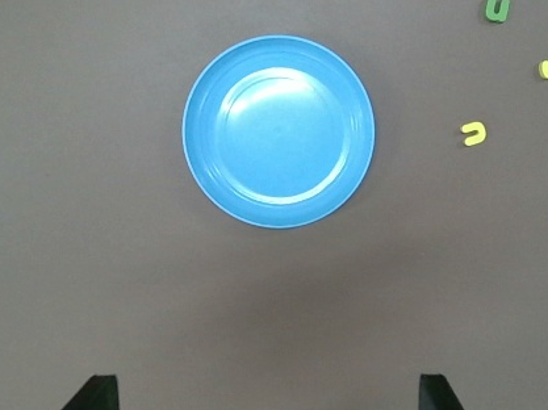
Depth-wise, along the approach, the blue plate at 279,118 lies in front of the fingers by 15.2 inches.
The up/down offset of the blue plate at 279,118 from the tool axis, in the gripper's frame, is 4.2 inches up.
